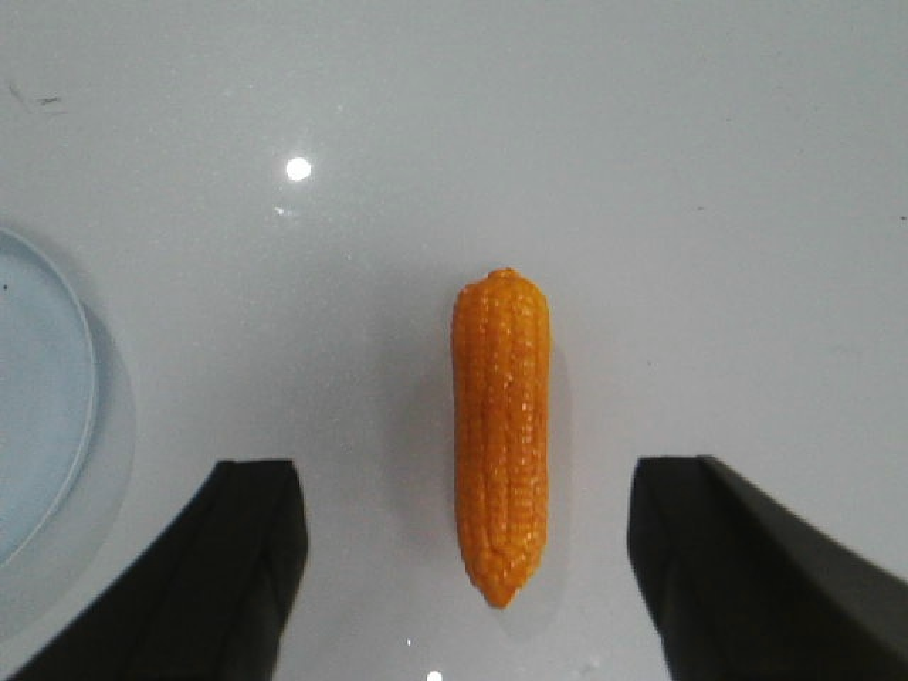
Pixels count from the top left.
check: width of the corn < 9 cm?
yes
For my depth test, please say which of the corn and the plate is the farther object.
The plate is further.
